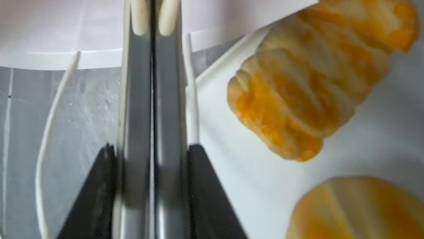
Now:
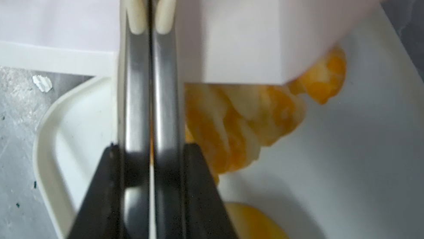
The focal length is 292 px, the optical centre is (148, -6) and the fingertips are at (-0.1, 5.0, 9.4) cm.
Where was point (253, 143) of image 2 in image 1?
[343, 98]
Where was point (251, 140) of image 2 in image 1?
[340, 95]
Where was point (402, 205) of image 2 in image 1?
out of view
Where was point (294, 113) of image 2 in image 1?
[374, 62]
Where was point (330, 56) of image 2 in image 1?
[393, 2]
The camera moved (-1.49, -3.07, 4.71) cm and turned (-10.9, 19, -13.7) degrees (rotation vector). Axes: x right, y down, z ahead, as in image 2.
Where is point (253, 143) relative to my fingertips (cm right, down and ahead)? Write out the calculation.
In image 1: (343, 98)
Lens distortion: small
Without the rotation = (343, 98) rotated by (10.9, -19, 13.7) degrees = (202, 55)
Shift in y = 55 - 143 = -88 px
Pixels from centre = 55 - (-6) = 61 px
Depth = (focal length · move down - pixels from centre · move ahead) / shift = (292 · (-3.07) - 61 · 4.71) / (-88) = (-896.44 - 287.31) / (-88) = -1183.75 / (-88) = 13.5 cm
Right of the camera ≈ 4.8 cm
Down from the camera ≈ 6.4 cm
Offset = (right, down, depth) - fingertips = (4.8, 6.4, 13.5) - (-0.1, 5.0, 9.4) = (4.9, 1.4, 4.1) cm
Between the fingers? no
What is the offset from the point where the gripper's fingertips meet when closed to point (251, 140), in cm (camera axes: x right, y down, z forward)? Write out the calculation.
In image 1: (340, 95)
Lens distortion: small
Without the rotation = (340, 95) rotated by (10.9, -19, 13.7) degrees = (200, 52)
Shift in y = 52 - 140 = -88 px
Pixels from centre = 52 - (-6) = 58 px
Depth = (focal length · move down - pixels from centre · move ahead) / shift = (292 · (-3.07) - 58 · 4.71) / (-88) = (-896.44 - 273.18) / (-88) = -1169.62 / (-88) = 13.3 cm
Right of the camera ≈ 4.7 cm
Down from the camera ≈ 6.2 cm
Offset = (right, down, depth) - fingertips = (4.7, 6.2, 13.3) - (-0.1, 5.0, 9.4) = (4.8, 1.2, 3.9) cm
Between the fingers? no
